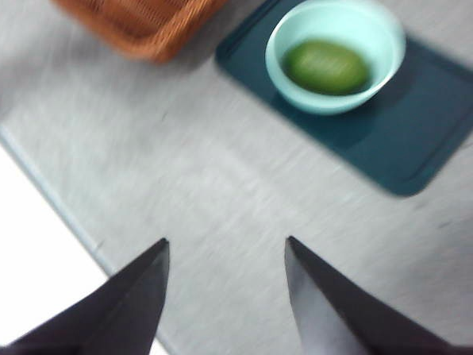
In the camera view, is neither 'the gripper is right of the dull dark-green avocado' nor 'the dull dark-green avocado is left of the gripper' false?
No.
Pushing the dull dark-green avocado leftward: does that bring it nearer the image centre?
Yes.
